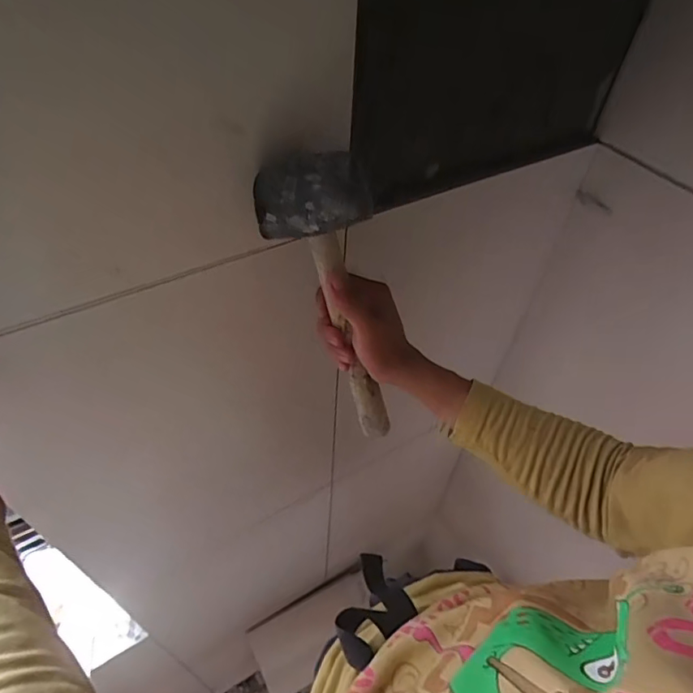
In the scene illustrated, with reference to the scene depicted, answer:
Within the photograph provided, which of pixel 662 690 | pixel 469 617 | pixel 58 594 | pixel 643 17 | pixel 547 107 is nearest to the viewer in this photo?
pixel 662 690

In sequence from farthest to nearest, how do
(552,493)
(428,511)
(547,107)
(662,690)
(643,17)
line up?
1. (428,511)
2. (547,107)
3. (643,17)
4. (552,493)
5. (662,690)

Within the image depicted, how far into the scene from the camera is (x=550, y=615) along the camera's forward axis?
12.25 inches

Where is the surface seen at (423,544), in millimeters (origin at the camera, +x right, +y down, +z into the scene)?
(252, 648, 1638)

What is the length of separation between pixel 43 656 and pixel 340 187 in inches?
14.00

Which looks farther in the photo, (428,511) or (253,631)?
(428,511)

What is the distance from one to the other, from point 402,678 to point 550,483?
20.2 centimetres

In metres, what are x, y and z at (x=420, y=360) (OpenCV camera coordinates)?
(0.072, 0.014, 0.487)

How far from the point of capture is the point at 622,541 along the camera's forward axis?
16.14 inches

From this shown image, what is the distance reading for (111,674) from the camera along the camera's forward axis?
1.11 metres

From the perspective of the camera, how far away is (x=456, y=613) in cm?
36.5

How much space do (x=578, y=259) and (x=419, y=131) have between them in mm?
289

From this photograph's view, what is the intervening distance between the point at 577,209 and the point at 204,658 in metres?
1.35

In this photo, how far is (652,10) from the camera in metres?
0.49

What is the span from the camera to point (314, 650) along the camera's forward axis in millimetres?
1488

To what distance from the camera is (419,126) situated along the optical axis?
670mm

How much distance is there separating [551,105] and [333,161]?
0.39 meters

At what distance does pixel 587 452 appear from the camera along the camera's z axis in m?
0.43

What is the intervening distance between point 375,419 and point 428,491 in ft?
3.50

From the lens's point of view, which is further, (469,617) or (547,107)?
(547,107)

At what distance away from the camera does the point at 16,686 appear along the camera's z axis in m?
0.26

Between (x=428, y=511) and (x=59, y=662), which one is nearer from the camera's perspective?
(x=59, y=662)

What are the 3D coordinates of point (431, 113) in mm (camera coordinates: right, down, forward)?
(108, -298, 638)
